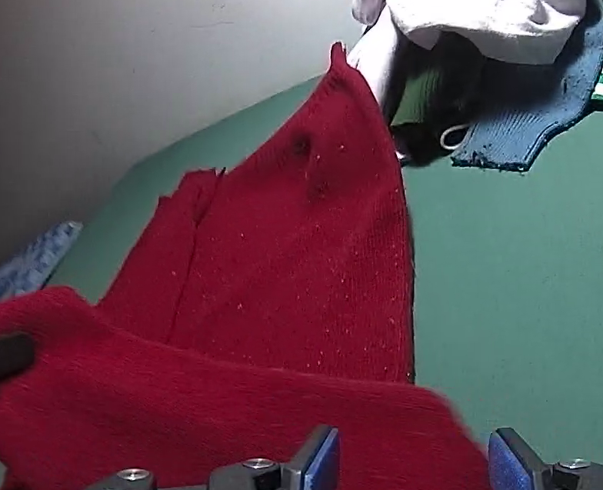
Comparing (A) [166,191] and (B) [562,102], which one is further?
(A) [166,191]

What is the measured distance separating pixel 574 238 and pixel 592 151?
0.085m

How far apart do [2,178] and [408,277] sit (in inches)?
37.45

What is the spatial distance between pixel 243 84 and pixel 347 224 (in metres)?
0.477

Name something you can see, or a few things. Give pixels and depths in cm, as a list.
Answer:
- red garment [296,274]: 38.6 cm

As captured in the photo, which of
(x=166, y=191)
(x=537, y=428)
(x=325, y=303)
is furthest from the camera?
(x=166, y=191)

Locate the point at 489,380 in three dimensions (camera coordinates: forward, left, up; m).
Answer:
(0.253, -0.088, -0.064)

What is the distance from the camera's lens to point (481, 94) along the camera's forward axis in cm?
41.0

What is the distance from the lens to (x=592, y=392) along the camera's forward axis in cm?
21.7

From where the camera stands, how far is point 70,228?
3.073ft

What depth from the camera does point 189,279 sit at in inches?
18.50

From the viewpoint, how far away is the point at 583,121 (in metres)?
0.366

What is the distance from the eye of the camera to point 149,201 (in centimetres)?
72.2

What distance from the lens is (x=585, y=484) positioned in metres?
0.076

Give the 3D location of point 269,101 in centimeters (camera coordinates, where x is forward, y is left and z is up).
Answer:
(78.2, 4.9, 19.9)

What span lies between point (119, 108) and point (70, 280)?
0.312 metres

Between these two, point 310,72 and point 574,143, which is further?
point 310,72

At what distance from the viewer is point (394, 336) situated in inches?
11.73
